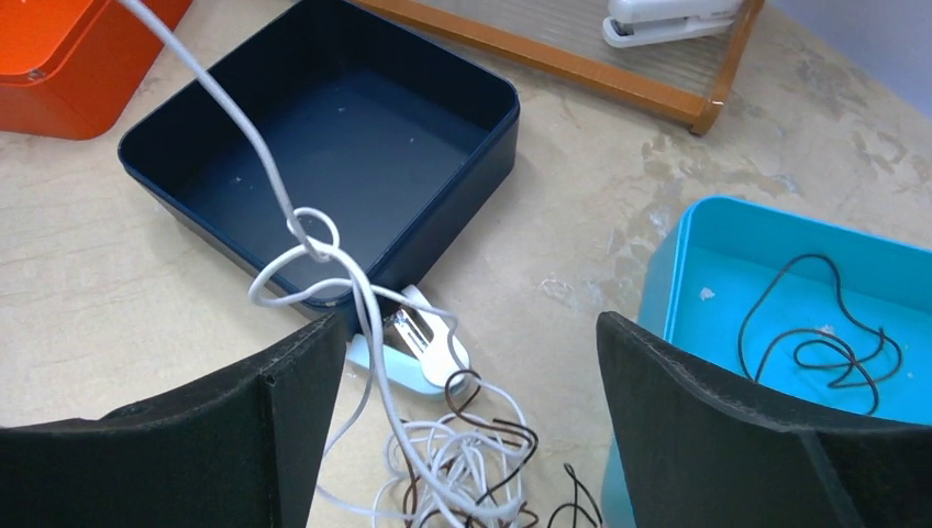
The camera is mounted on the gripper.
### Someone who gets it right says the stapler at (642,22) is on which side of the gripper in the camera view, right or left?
right

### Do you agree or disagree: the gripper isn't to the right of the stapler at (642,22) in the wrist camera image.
agree

